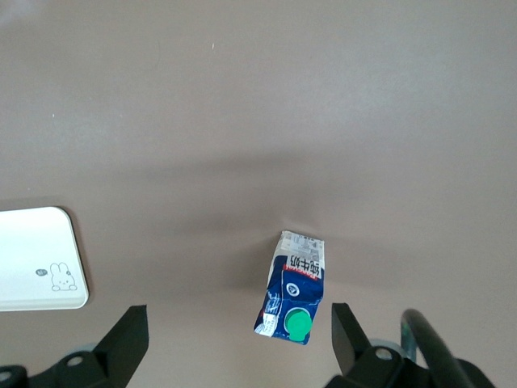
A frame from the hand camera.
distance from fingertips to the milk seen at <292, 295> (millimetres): 224
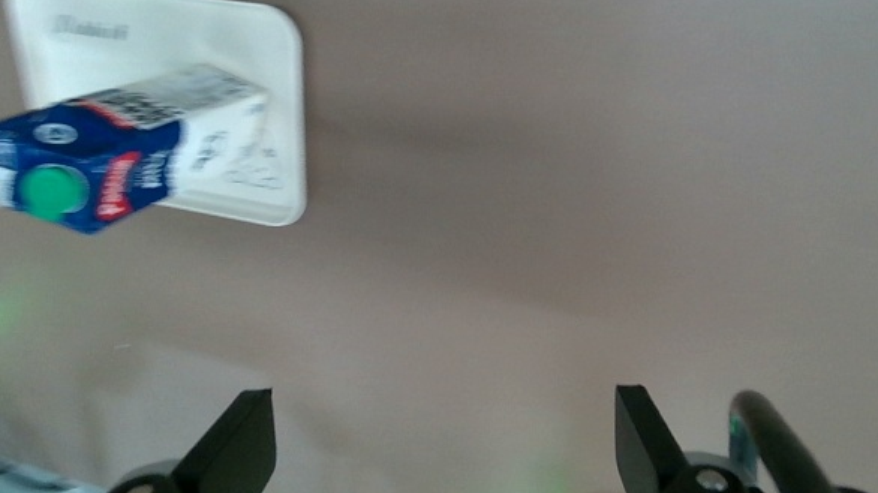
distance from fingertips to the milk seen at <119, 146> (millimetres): 341
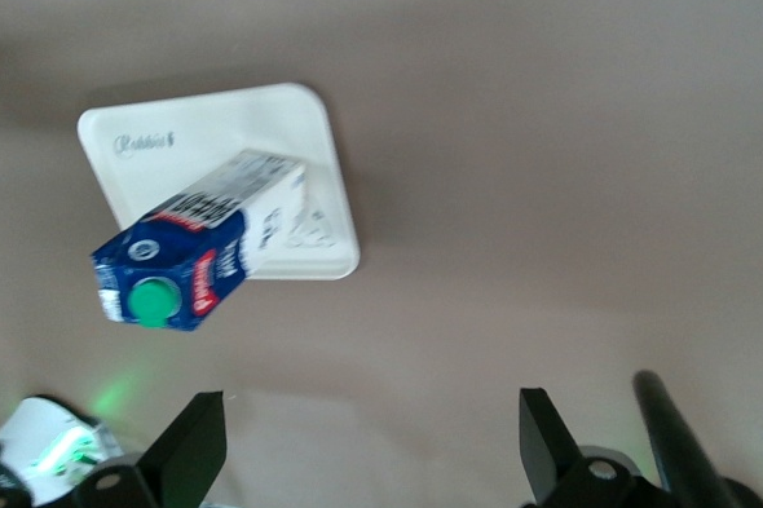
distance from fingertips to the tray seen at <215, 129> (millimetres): 424
